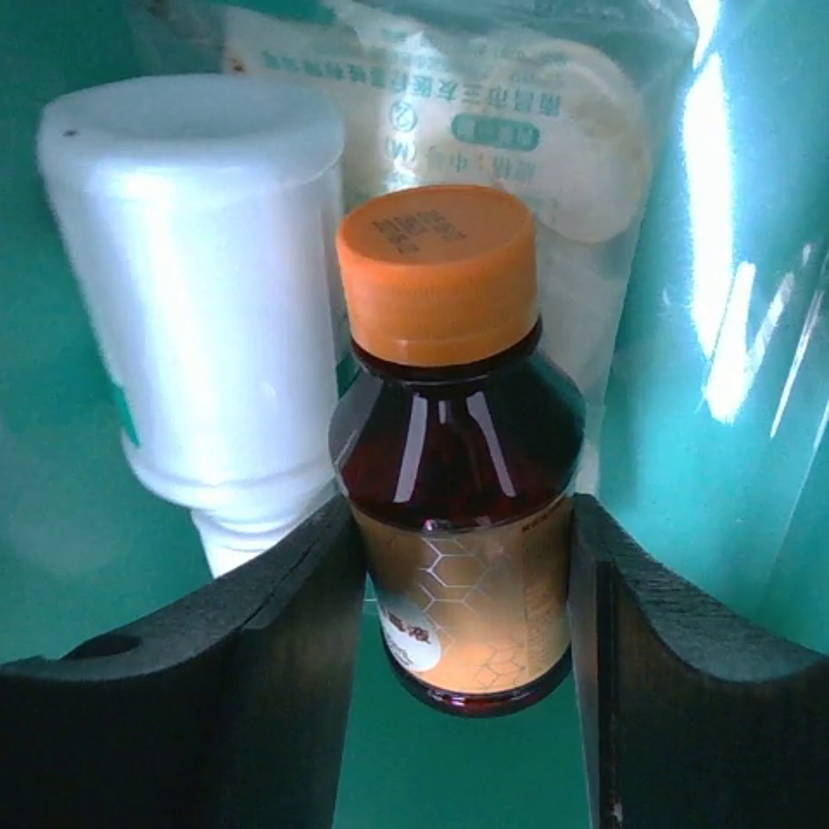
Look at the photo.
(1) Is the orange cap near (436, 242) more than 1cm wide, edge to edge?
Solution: Yes.
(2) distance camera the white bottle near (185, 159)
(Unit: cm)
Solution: 10
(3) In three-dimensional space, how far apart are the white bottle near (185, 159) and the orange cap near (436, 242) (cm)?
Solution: 4
